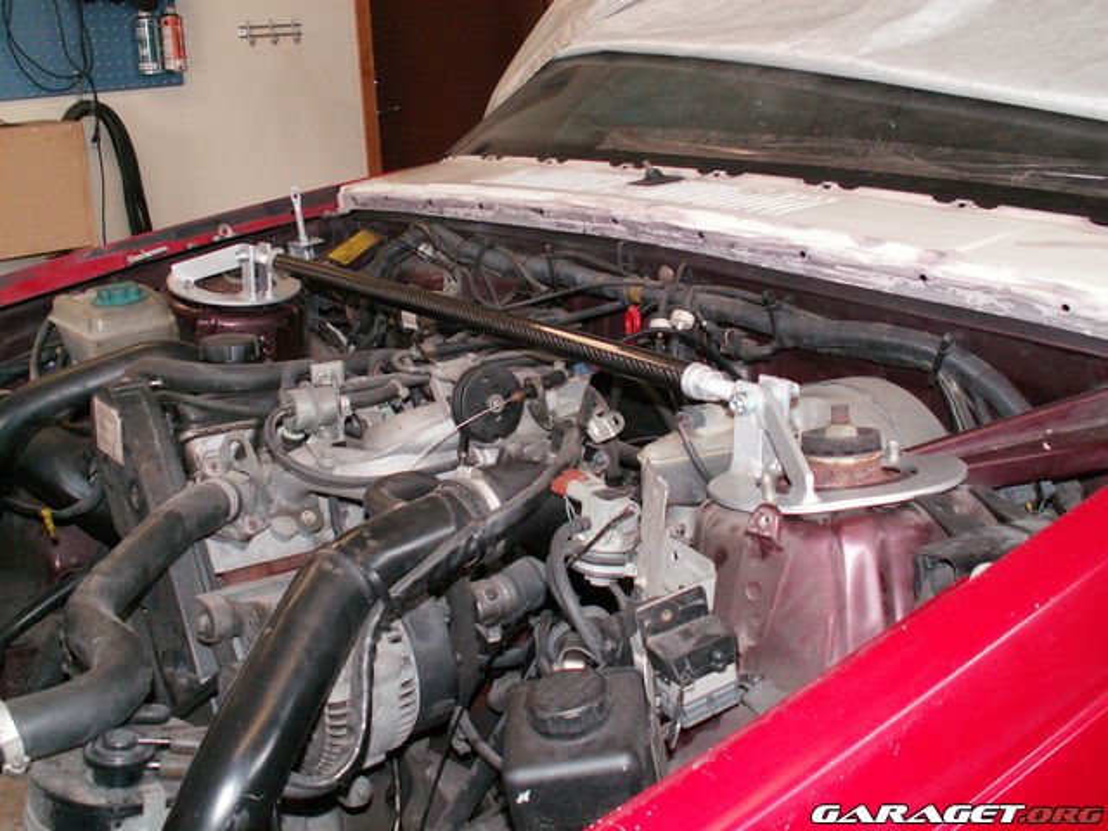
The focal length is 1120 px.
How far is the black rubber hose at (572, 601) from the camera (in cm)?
87.0
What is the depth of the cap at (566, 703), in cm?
78.0
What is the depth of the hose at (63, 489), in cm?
128.0
